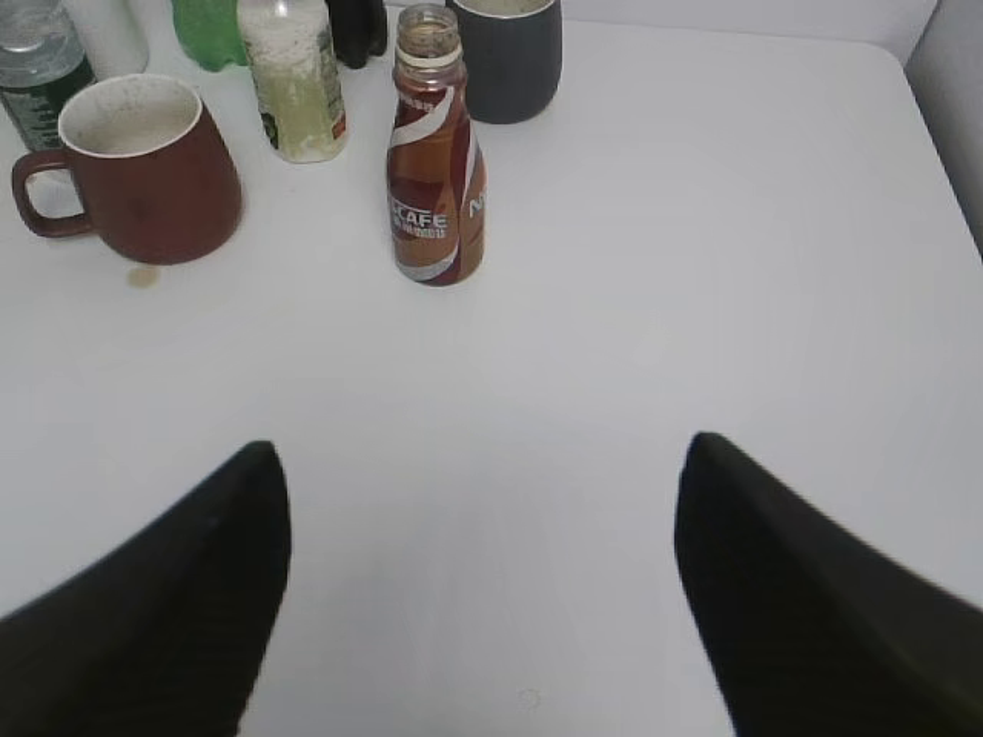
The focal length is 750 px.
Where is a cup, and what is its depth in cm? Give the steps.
Location: (145, 154)
Opposite edges: (112, 246), (157, 75)
Size in the image = √((157 − 112)² + (246 − 75)²) = 177 px
Real size ≈ 10.2 cm
Depth = focal length × real size ÷ size in the image = 750 × 10.2 ÷ 177 = 43.2 cm
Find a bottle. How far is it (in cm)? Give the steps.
Location: (435, 168)
Opposite edges: (390, 145), (476, 145)
Size in the image = 476 − 390 = 86 px
Real size ≈ 4.4 cm
Depth = focal length × real size ÷ size in the image = 750 × 4.4 ÷ 86 = 38.4 cm
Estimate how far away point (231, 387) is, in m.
0.40
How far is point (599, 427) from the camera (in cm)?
39.1
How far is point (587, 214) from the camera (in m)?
0.49
